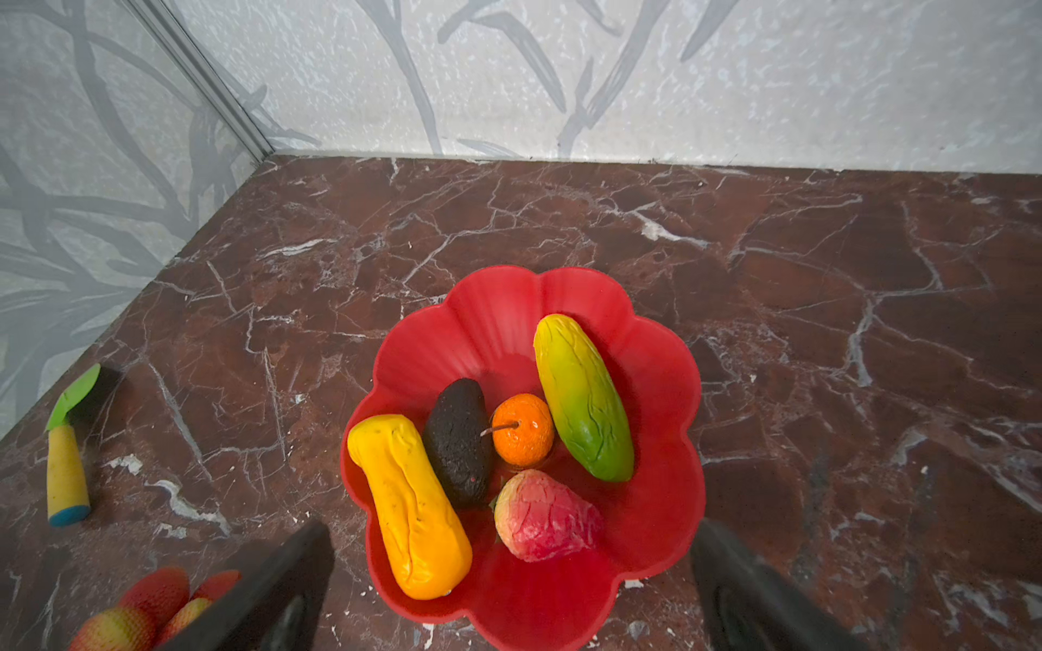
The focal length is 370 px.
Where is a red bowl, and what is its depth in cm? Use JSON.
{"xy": [540, 606], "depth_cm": 21.1}
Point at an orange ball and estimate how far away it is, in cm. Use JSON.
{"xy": [526, 441], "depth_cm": 26.3}
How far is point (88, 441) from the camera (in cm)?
40.4
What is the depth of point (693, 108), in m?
0.403
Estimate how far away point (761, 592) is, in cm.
6.9
